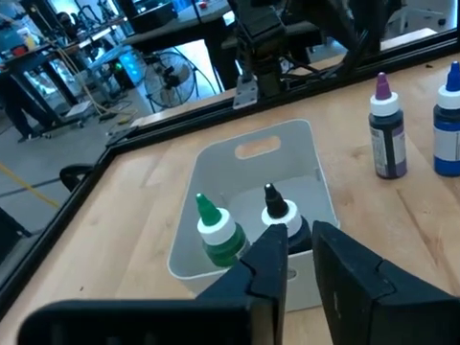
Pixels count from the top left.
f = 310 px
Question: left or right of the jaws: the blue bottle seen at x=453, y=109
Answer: right

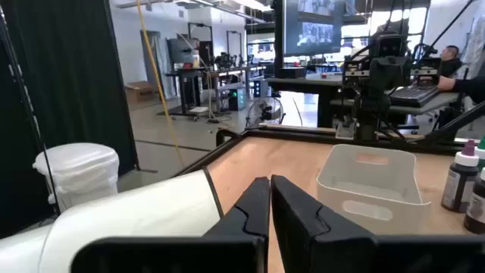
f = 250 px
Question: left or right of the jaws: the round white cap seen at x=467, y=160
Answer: right

